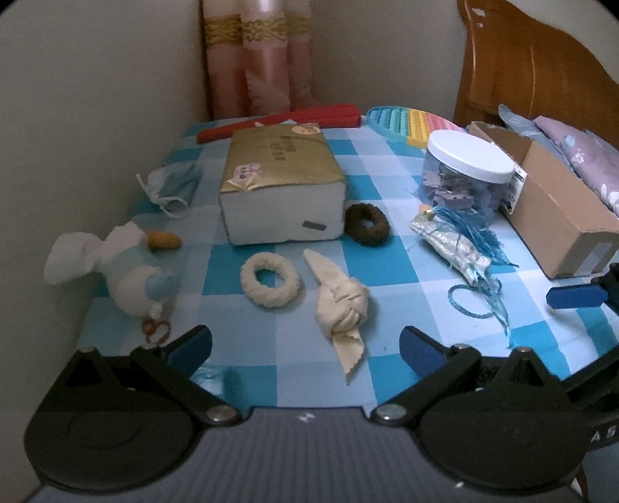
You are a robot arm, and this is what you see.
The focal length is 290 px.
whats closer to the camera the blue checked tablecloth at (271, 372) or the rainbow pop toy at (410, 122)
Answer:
blue checked tablecloth
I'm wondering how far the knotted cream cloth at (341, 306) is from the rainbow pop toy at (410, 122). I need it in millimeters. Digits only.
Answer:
432
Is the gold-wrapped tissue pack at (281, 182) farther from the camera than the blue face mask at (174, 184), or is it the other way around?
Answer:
blue face mask
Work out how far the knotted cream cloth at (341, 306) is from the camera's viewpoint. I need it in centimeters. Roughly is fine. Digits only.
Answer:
16
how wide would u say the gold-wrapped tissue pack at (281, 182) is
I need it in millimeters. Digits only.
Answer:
89
